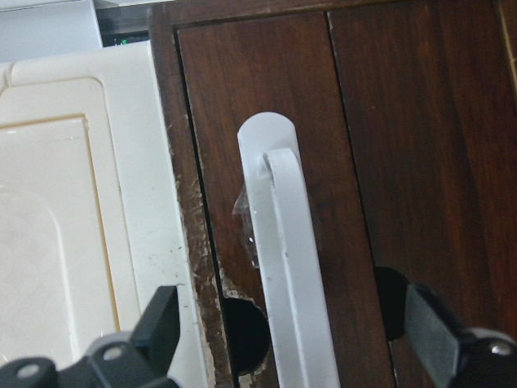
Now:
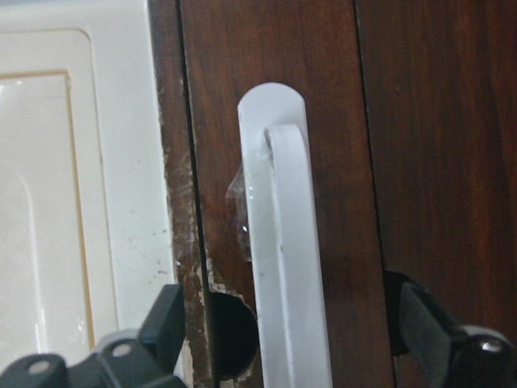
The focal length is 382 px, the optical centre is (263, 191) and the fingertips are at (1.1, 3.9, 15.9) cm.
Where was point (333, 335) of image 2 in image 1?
[334, 326]
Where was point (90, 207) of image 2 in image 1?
[113, 232]
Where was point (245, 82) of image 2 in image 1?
[241, 113]
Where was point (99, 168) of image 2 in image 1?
[118, 197]
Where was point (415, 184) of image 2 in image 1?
[395, 189]
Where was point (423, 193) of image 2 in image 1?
[403, 196]
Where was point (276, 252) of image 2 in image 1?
[282, 258]
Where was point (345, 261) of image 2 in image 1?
[340, 260]
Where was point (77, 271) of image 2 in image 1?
[105, 290]
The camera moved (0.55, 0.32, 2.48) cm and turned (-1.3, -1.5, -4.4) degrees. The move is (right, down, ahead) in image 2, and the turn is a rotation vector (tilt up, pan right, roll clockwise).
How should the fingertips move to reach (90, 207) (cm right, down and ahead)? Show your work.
Match in image 1: (113, 232)
Lens distortion: small
Corrected for the turn = (113, 232) rotated by (1.3, 1.5, 4.4) degrees = (122, 212)
Disparity in x = 122 - 90 = 32 px
Pixels from centre = 122 - 263 = -141 px
Depth = (focal length * move right - pixels from centre * move ahead) / disparity = (382 * 0.55 - (-141) * 2.48) / 32 = (210.1 - (-349.68)) / 32 = 559.78 / 32 = 17.5 cm
Right of the camera = (x - centre x) * depth / focal length = (90 - 263) * 17.5 / 382 = -7.9 cm
Down from the camera = (y - centre y) * depth / focal length = (207 - 191) * 17.5 / 382 = 0.7 cm
Offset = (right, down, depth) - fingertips = (-7.9, 0.7, 17.5) - (1.1, 3.9, 15.9) = (-9.0, -3.2, 1.6) cm
Would closing now pinch that exact spot? no
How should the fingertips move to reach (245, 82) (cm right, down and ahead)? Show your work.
Match in image 1: (241, 113)
Lens distortion: small
Corrected for the turn = (241, 113) rotated by (1.3, 1.5, 4.4) degrees = (257, 103)
Disparity in y = 103 - 82 = 21 px
Pixels from centre = 103 - 191 = -88 px
Depth = (focal length * move down - pixels from centre * move ahead) / disparity = (382 * 0.32 - (-88) * 2.48) / 21 = (122.24 - (-218.24)) / 21 = 340.48 / 21 = 16.2 cm
Right of the camera = (x - centre x) * depth / focal length = (245 - 263) * 16.2 / 382 = -0.8 cm
Down from the camera = (y - centre y) * depth / focal length = (82 - 191) * 16.2 / 382 = -4.6 cm
Offset = (right, down, depth) - fingertips = (-0.8, -4.6, 16.2) - (1.1, 3.9, 15.9) = (-1.9, -8.5, 0.3) cm
Would closing now pinch that exact spot? no
